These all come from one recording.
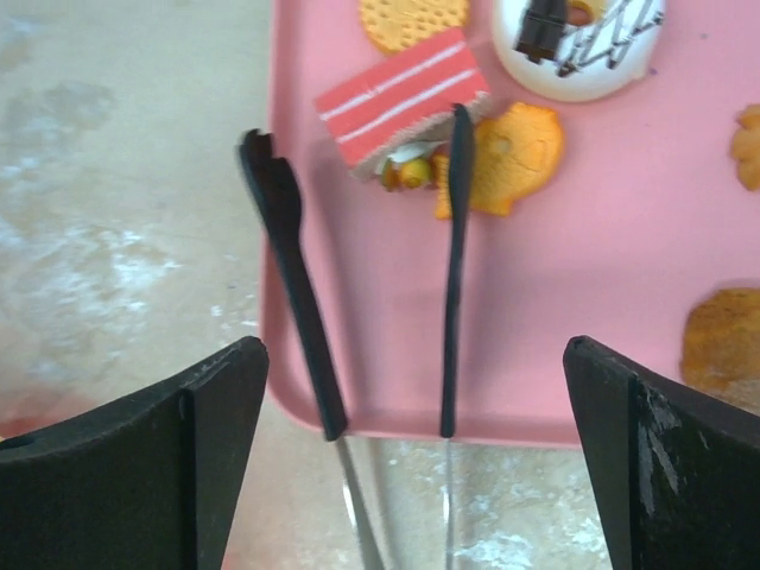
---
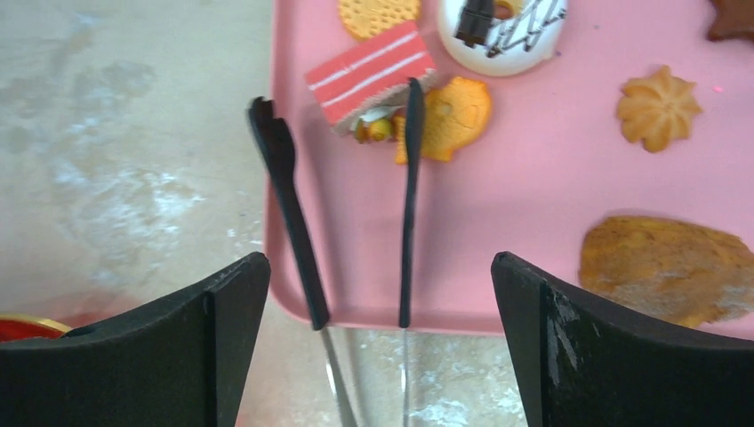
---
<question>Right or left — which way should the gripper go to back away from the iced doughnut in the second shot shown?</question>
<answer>left</answer>
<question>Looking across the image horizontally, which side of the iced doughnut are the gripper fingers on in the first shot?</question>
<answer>left</answer>
